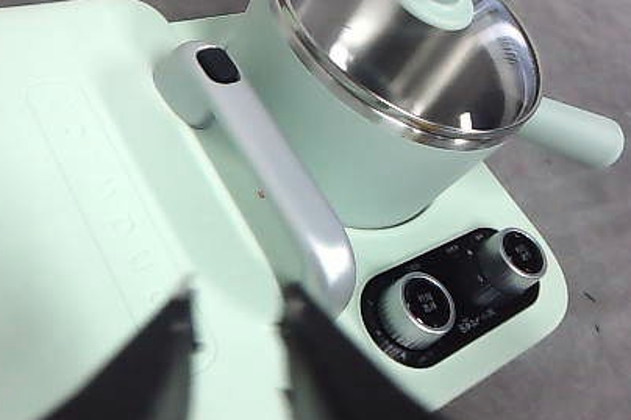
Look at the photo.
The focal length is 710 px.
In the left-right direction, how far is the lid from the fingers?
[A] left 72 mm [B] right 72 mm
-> [B]
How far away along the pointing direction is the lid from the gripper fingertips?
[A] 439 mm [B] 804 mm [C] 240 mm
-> [C]
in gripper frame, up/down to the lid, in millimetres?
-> Up 9 mm
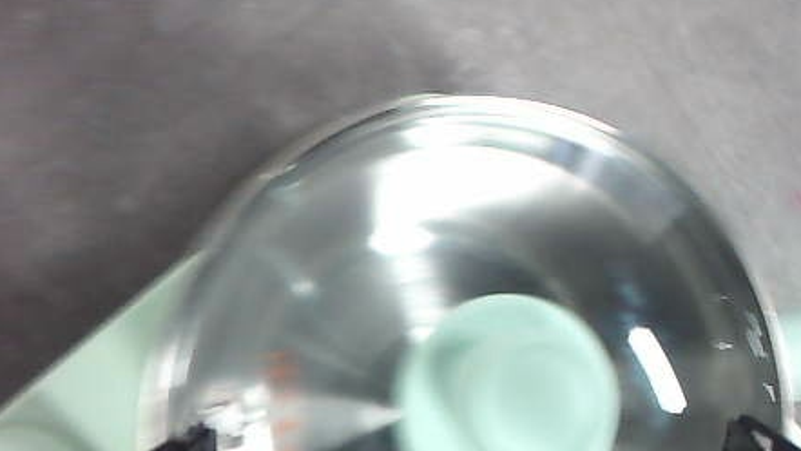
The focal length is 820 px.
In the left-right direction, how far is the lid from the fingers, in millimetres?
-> Left 2 mm
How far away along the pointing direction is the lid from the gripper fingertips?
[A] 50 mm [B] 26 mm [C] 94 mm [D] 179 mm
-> [A]
